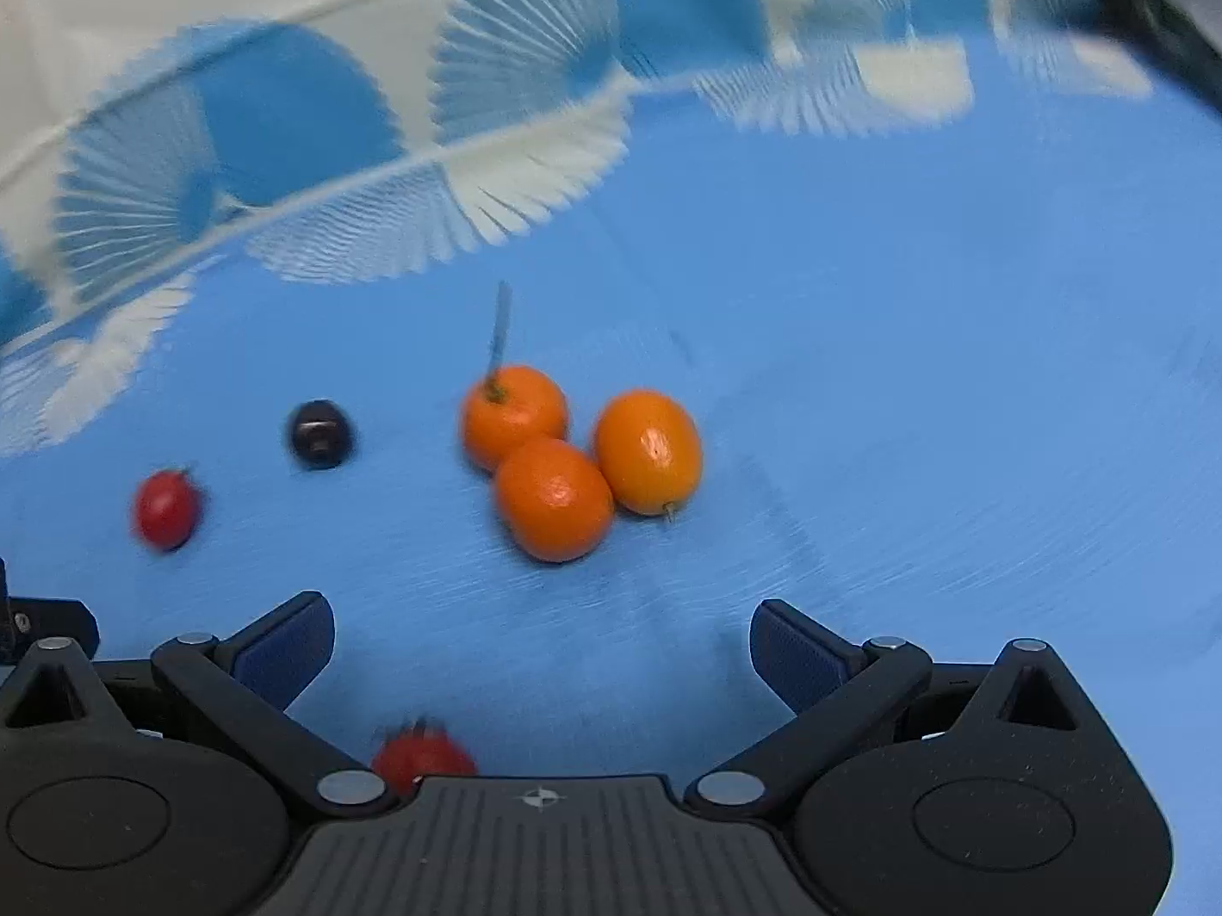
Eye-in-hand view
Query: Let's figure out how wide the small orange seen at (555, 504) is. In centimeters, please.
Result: 3.1 cm
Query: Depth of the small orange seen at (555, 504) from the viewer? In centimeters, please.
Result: 18.3 cm
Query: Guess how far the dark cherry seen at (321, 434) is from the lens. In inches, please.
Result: 9.2 in
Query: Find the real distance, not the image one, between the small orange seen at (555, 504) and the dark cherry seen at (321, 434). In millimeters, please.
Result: 104 mm
